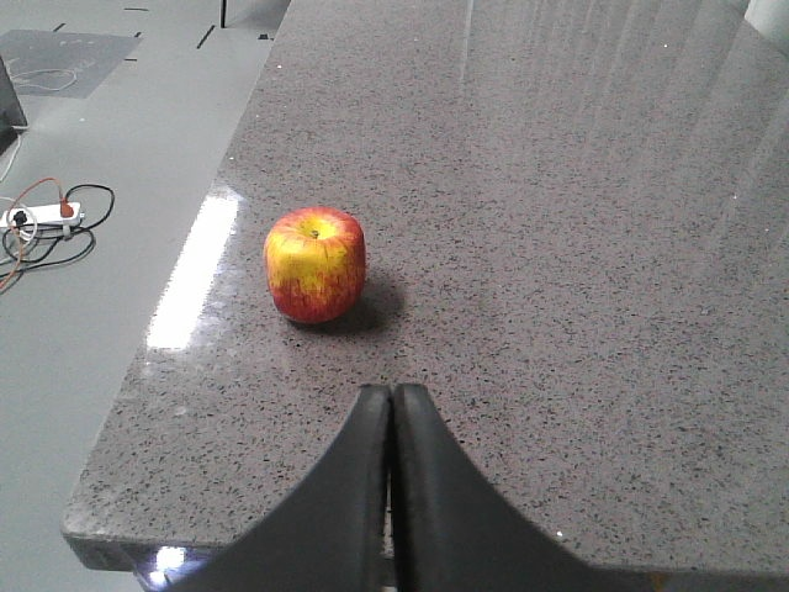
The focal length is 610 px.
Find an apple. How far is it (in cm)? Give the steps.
Location: (313, 249)
Edges: (308, 207), (324, 321)
Size in pixels = sqrt((324 - 308)^2 + (321 - 207)^2) = 115 px
Actual size: about 7.7 cm
Depth = focal length * actual size / size in pixels = 610 * 7.7 / 115 = 40.8 cm
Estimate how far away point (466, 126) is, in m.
0.634
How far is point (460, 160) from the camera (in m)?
0.583
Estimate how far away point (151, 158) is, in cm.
212.1
